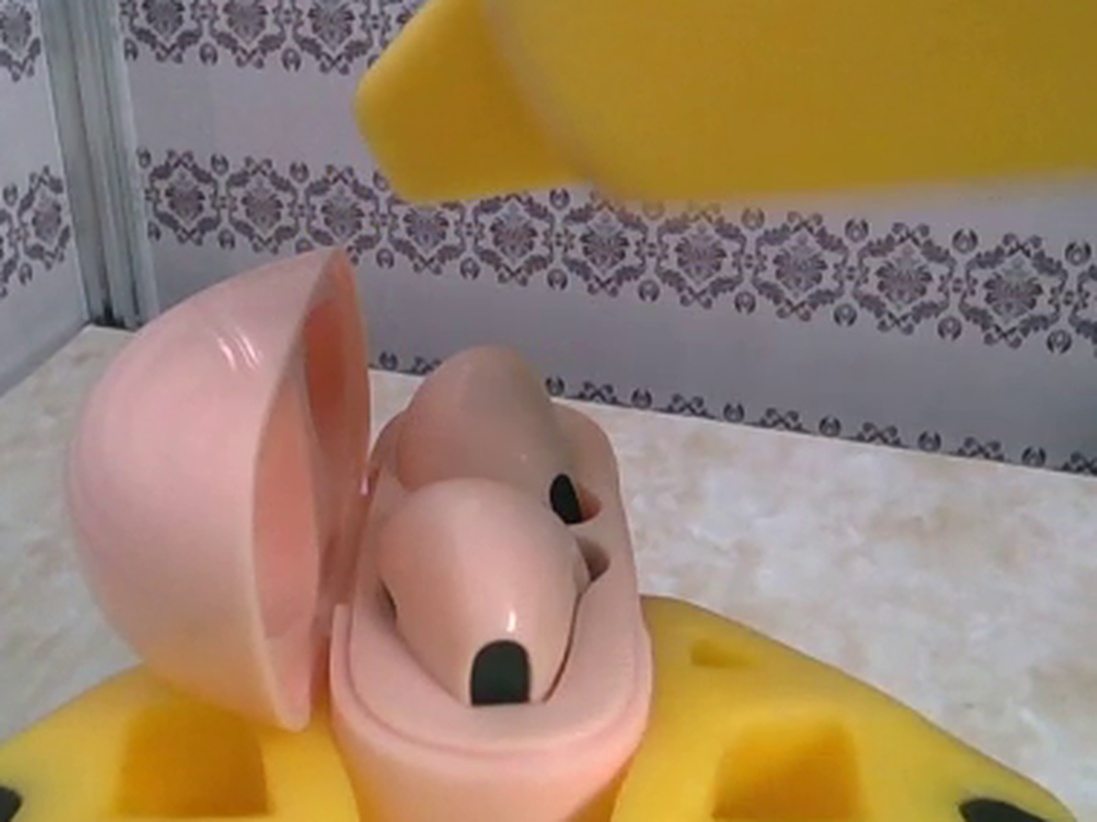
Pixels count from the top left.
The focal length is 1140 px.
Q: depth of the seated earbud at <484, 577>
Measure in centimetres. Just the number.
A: 6.7
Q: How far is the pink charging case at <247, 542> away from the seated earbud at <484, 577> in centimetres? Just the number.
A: 1.4
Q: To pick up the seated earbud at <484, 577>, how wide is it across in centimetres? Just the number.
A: 1.3
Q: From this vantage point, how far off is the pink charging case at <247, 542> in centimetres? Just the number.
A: 6.1
